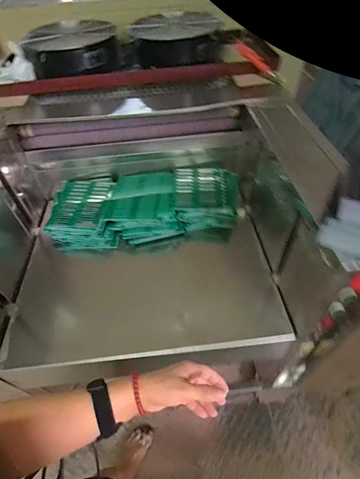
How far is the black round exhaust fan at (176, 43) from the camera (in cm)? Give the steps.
Edges: (129, 34), (222, 26)
Physical span ≈ 32.8 cm
Apparent span = √((222 − 129)² + (34 − 26)²) = 93 px
Focal length ≈ 280 px
Distance from the camera = focal length × physical span / apparent span = 280 × 32.8 / 93 = 98.8 cm
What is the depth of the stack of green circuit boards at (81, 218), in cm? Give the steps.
Edges: (43, 231), (114, 231)
Physical span ≈ 23.1 cm
Apparent span = 114 − 43 = 71 px
Distance from the camera = focal length × physical span / apparent span = 280 × 23.1 / 71 = 91.1 cm
